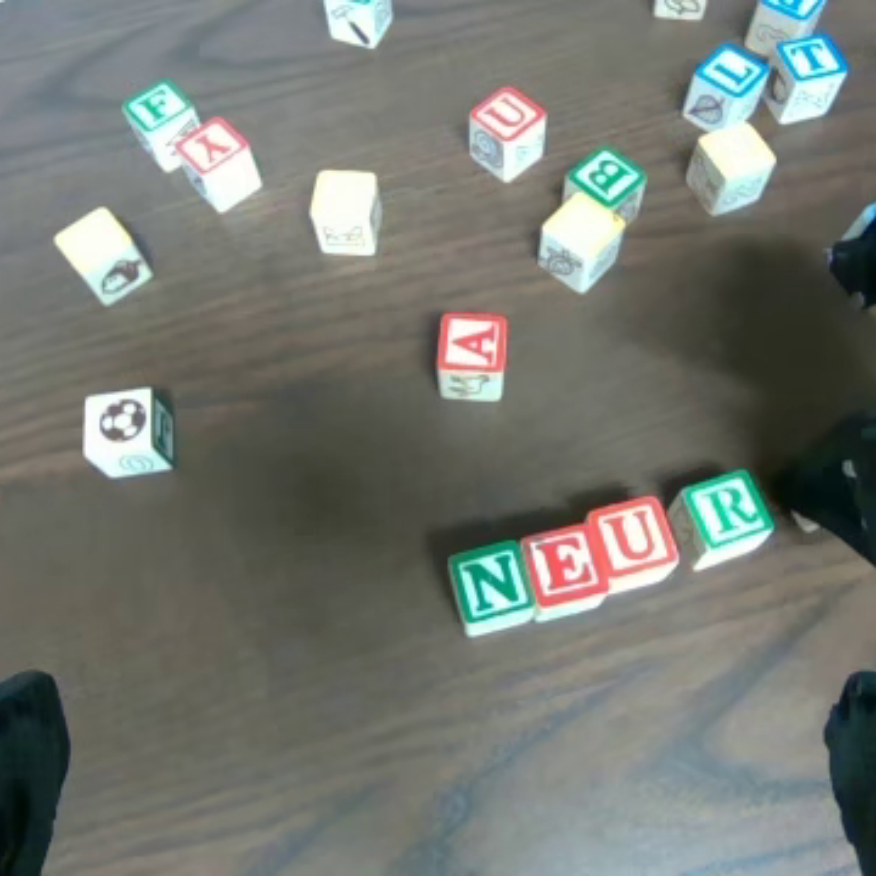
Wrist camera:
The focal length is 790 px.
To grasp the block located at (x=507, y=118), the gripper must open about 42mm.
